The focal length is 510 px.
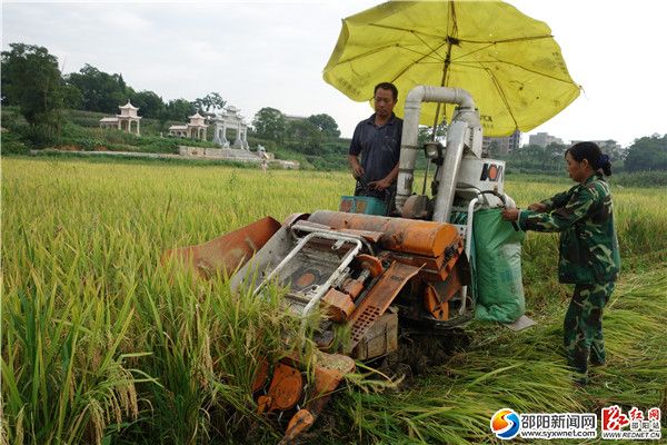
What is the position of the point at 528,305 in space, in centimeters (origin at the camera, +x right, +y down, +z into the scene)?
(200, 85, 519)

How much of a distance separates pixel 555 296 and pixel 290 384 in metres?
4.14

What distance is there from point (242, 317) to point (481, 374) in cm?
154

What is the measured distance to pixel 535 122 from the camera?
479 cm

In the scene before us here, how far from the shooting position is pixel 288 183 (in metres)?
12.2

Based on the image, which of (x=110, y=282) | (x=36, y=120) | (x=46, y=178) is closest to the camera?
(x=110, y=282)

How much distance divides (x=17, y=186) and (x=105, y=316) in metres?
6.06

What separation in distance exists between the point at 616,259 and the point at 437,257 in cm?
142

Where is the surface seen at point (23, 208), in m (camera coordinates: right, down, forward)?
(-2.94, -0.13, 4.80)

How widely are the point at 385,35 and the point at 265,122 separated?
2135 inches

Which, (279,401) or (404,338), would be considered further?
(404,338)

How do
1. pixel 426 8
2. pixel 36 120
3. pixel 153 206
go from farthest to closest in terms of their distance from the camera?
pixel 36 120, pixel 153 206, pixel 426 8

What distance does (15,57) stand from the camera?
31.0 m

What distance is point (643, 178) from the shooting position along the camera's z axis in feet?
118

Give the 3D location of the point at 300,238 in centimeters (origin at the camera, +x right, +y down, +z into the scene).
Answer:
(-22, 11, 335)

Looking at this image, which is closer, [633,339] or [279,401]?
[279,401]

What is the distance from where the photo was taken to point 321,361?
7.45 feet

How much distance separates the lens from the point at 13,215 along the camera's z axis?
4285 millimetres

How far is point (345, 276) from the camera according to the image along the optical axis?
9.02 ft

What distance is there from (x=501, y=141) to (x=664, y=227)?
49.3m

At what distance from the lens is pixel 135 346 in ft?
7.07

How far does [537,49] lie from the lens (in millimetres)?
3838
